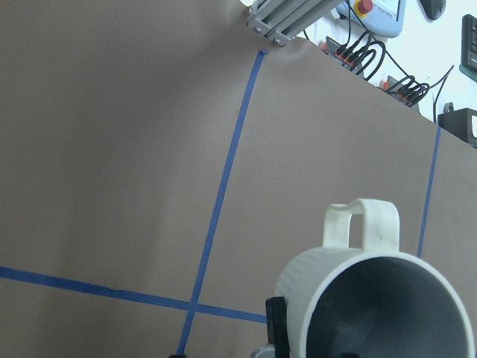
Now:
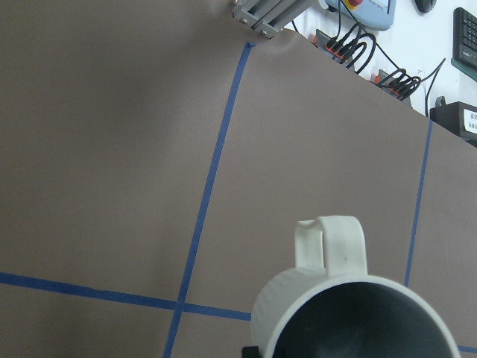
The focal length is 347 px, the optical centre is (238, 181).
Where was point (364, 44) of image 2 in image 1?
[373, 51]
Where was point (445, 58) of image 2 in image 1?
[453, 65]
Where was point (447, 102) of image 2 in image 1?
[455, 108]
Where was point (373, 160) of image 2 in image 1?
[382, 166]
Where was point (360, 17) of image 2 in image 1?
[369, 25]
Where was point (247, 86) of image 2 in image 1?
[259, 93]
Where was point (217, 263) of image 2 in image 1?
[229, 265]
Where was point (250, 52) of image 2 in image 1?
[263, 60]
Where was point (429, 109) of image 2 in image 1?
[437, 115]
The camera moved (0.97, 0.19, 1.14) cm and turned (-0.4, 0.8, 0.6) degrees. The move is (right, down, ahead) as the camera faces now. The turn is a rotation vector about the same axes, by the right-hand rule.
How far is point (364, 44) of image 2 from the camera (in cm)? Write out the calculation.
Match in image 1: (373, 51)
Lens distortion: small
Without the rotation = (373, 51) rotated by (0.4, -0.8, -0.6) degrees = (366, 48)
Shift in y = 48 - 44 = 4 px, too small to triangulate
Depth by eye: about 63.8 cm
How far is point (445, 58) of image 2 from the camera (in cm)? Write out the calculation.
Match in image 1: (453, 65)
Lens distortion: small
Without the rotation = (453, 65) rotated by (0.4, -0.8, -0.6) degrees = (446, 61)
Shift in y = 61 - 58 = 3 px, too small to triangulate
Depth by eye: about 86.5 cm
